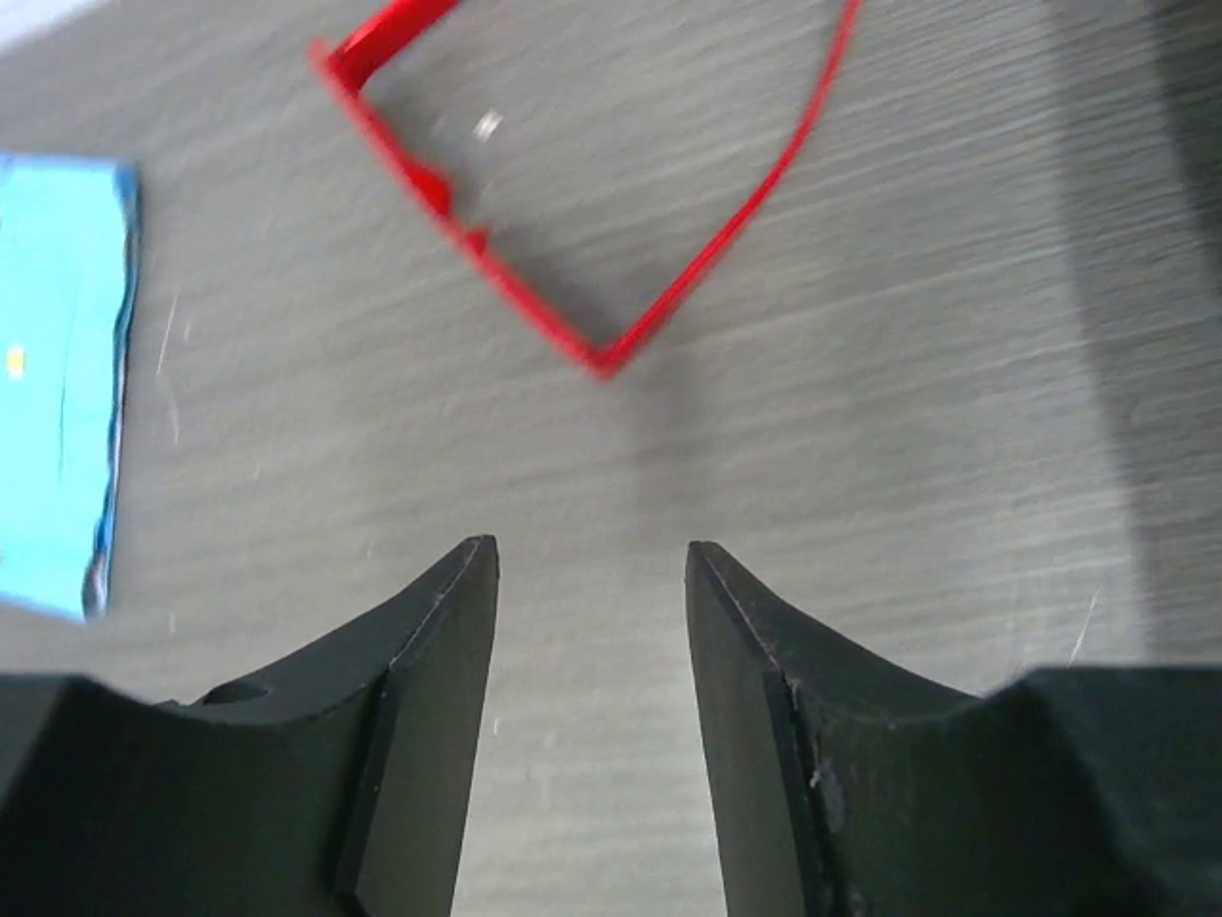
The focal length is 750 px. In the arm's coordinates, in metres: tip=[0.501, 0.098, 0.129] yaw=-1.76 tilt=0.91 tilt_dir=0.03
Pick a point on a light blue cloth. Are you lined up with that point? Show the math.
Light blue cloth: pixel (69, 211)
Spot straight below the gripper: (686, 521)
Offset right in the picture ≈ -0.261 m
Offset up in the picture ≈ 0.129 m
Picture right, in the arm's axes = (cos(yaw), sin(yaw)) = (cos(-1.76), sin(-1.76)) = (-0.188, -0.982)
Picture up, in the arm's axes = (-sin(yaw), cos(yaw)) = (0.982, -0.188)
Move = offset right × picture right + offset up × picture up = -0.261 × (-0.188, -0.982) + 0.129 × (0.982, -0.188) = (0.176, 0.232) m
Target = tip + move = (0.501, 0.098) + (0.176, 0.232) = (0.677, 0.330) m
Distance to move = √(0.176² + 0.232²) = 0.291 m
Lined up (within 0.02 m)? 0.291 ≥ 0.02, so no
